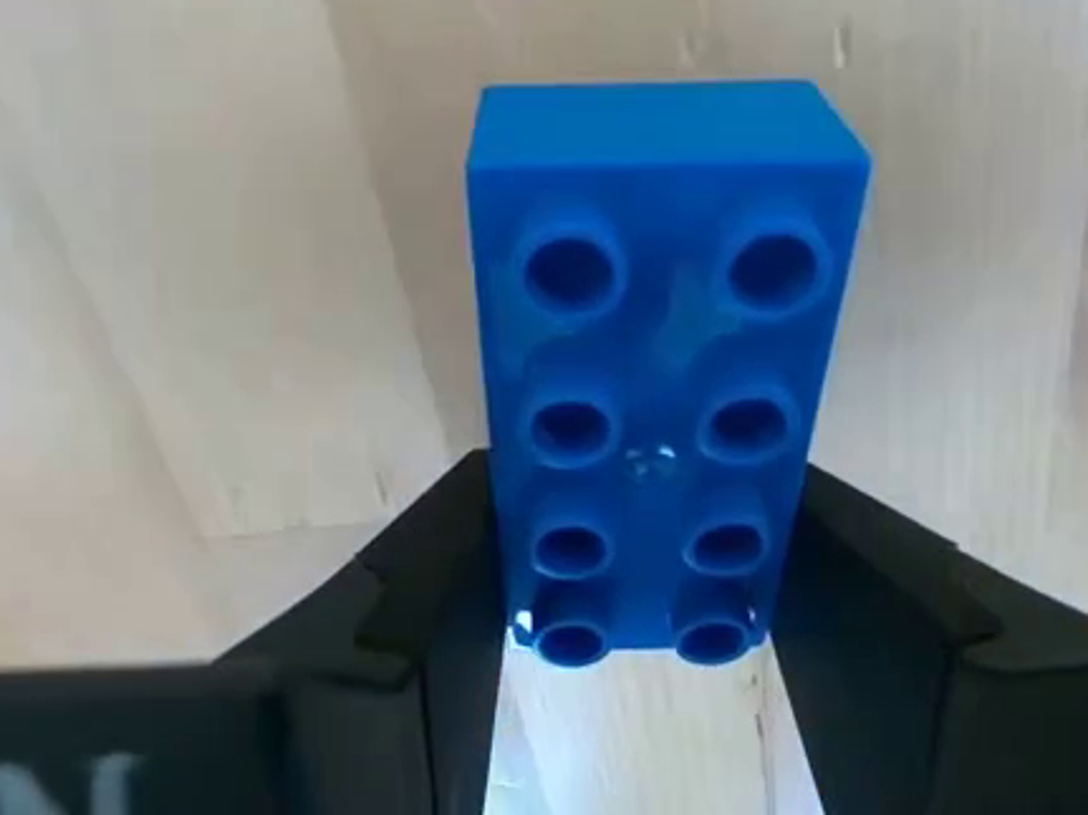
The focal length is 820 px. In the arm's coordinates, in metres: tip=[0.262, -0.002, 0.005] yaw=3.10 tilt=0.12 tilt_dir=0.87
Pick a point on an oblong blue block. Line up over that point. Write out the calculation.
Oblong blue block: at (662, 339)
Going straight down, the gripper lands at: (626, 501)
Offset right in the picture ~ 0.002 m
Offset up in the picture ~ 0.035 m
Picture right, in the arm's axes = (cos(yaw), sin(yaw)) = (cos(3.10), sin(3.10)) = (-0.999, 0.042)
Picture up, in the arm's axes = (-sin(yaw), cos(yaw)) = (-0.042, -0.999)
Move = offset right * picture right + offset up * picture up = 0.002 * (-0.999, 0.042) + 0.035 * (-0.042, -0.999) = (-0.003, -0.035) m
New position = tip + move = (0.262, -0.002) + (-0.003, -0.035) = (0.259, -0.037) m
Length of the move = sqrt((-0.003)**2 + (-0.035)**2) = 0.035 m
Lined up to begin with (within 0.02 m)? 0.035 >= 0.02, so no
